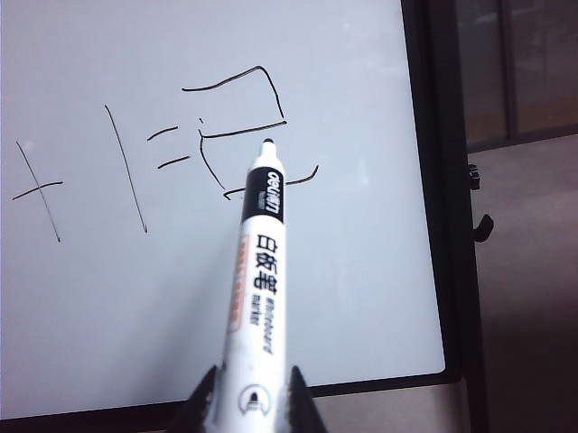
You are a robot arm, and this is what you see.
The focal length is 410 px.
1. Can you tell how far point (48, 197) is from the camera?
A: 41.3 centimetres B: 28.4 centimetres
A
2. how far away is point (509, 65) from the camera in this shot
A: 59.5 centimetres B: 531.8 centimetres C: 123.4 centimetres D: 256.2 centimetres
D
3. Which is farther from the spot the photo was taken from, point (41, 191) or point (492, 158)?
A: point (41, 191) B: point (492, 158)
B
4. Estimate how far from the lens point (65, 162) is.
A: 26.5 centimetres B: 89.4 centimetres C: 59.6 centimetres D: 39.8 centimetres
D
5. If I'm looking through this camera, how far away is point (482, 17)?
A: 367.1 centimetres B: 245.7 centimetres C: 164.4 centimetres D: 110.1 centimetres
B
6. is the camera less than 200 centimetres away from point (564, 413)
A: No B: Yes
B
7. Distance of point (48, 197) relative to point (65, 162)?
A: 7.3 centimetres B: 4.4 centimetres C: 11.9 centimetres D: 2.7 centimetres
B
